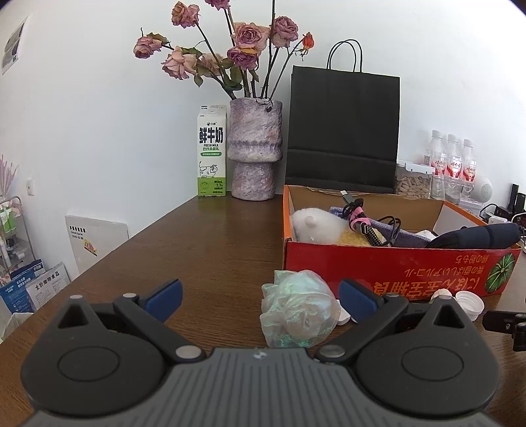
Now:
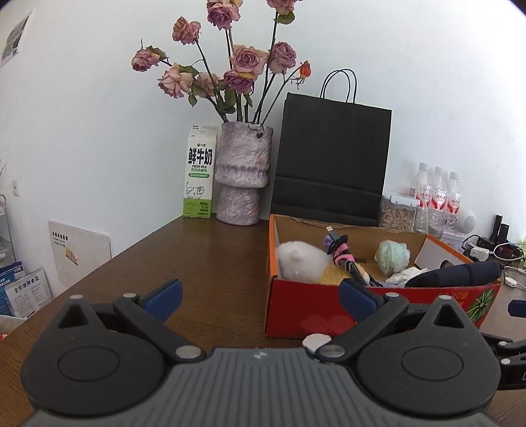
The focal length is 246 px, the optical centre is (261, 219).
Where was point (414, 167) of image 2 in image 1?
[427, 135]
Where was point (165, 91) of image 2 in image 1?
[170, 73]
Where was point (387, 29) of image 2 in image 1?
out of view
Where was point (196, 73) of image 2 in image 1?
[200, 54]
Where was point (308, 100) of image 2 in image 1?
[314, 72]
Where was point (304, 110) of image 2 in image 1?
[311, 81]
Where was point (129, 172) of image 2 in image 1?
[142, 158]
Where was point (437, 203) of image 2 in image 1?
[452, 171]
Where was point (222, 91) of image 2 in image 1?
[227, 69]
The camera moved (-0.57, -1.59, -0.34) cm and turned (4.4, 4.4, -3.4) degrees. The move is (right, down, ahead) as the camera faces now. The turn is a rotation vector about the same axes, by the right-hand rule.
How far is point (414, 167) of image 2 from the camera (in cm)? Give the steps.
Same point in image 1: (427, 135)
Lens distortion: too large to triangulate
Estimated depth ≈ 60.3 cm
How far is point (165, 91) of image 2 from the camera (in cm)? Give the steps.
Same point in image 1: (170, 73)
Lens distortion: too large to triangulate
Estimated depth ≈ 42.9 cm
